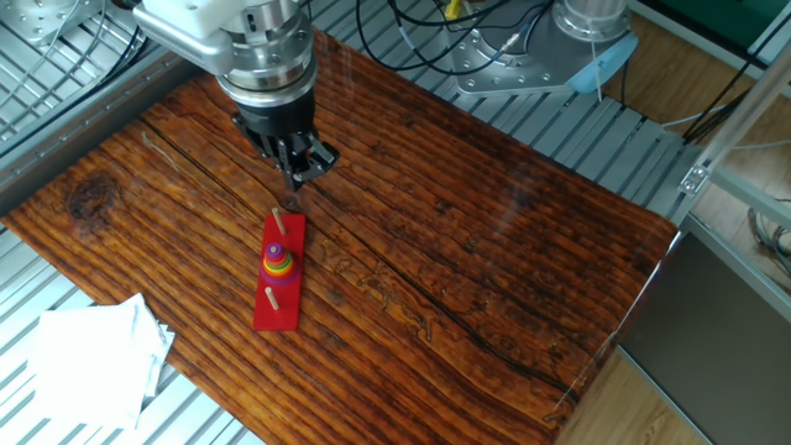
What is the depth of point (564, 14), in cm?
83.5
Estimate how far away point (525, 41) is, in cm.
92.5
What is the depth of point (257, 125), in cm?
52.0
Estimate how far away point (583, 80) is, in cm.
87.5
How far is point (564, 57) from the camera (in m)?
0.877
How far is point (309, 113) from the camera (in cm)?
53.3
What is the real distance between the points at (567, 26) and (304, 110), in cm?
49.3
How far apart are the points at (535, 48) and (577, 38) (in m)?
0.094
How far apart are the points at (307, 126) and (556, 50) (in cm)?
50.6
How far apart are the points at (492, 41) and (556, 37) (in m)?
0.149
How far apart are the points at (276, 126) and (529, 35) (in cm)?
55.1
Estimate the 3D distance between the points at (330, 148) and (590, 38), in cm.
47.3
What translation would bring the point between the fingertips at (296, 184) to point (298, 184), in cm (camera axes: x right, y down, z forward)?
0.6, 0.1, -2.0
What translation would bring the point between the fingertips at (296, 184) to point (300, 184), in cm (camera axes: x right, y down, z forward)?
0.9, 0.1, -2.0
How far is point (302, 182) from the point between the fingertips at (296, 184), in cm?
2.3
